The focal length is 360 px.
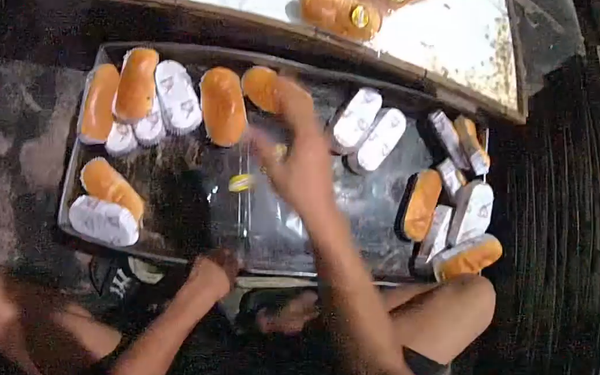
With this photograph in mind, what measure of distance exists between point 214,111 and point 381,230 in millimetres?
390

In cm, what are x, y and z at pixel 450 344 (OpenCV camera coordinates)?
(24.7, 25.2, 50.0)

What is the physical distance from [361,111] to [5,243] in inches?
34.04

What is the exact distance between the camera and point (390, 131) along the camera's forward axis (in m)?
0.671

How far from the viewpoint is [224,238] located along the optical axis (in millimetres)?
615

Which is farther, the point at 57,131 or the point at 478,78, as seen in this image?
the point at 57,131

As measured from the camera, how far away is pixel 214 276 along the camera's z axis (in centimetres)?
48.3

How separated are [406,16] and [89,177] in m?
0.667

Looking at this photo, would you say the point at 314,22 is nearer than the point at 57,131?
Yes

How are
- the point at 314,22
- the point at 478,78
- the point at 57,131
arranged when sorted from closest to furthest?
1. the point at 314,22
2. the point at 478,78
3. the point at 57,131

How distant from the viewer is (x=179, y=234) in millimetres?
606

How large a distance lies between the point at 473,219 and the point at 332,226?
1.441ft

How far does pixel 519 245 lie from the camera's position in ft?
2.647

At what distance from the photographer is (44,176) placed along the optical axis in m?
0.674

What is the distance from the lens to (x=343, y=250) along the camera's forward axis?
1.118ft

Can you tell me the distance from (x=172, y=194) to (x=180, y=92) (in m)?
0.184

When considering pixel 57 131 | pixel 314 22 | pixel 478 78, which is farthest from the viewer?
pixel 57 131

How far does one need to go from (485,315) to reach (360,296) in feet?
1.034

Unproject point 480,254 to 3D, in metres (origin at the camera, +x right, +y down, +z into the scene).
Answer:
(0.342, 0.127, 0.603)

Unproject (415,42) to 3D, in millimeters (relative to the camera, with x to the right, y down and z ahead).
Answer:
(227, -275, 619)

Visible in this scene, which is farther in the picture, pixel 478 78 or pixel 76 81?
pixel 76 81

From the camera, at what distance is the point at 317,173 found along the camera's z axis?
33.8cm

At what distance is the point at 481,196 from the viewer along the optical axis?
644mm
